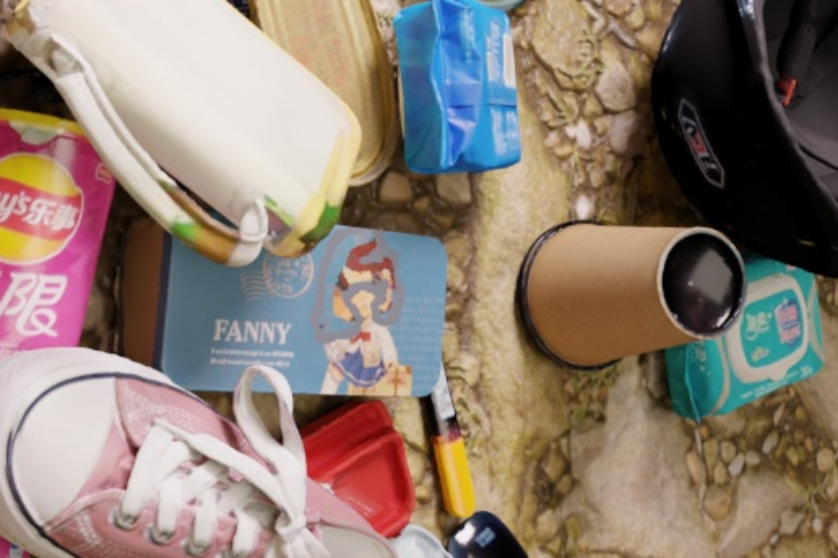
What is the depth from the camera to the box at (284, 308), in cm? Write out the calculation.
Edges: (122, 301), (446, 312)
Physical span across the view ≈ 16.2 cm
Apparent span = √((446 − 122)² + (312 − 301)²) = 324 px
Focal length ≈ 1490 px
Distance from the camera = focal length × physical span ÷ apparent span = 1490 × 16.2 ÷ 324 = 74.5 cm
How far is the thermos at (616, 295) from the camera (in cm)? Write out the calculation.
Edges: (516, 295), (745, 295)
Physical span across the view ≈ 13.4 cm
Apparent span = 745 − 516 = 229 px
Distance from the camera = focal length × physical span ÷ apparent span = 1490 × 13.4 ÷ 229 = 87.2 cm
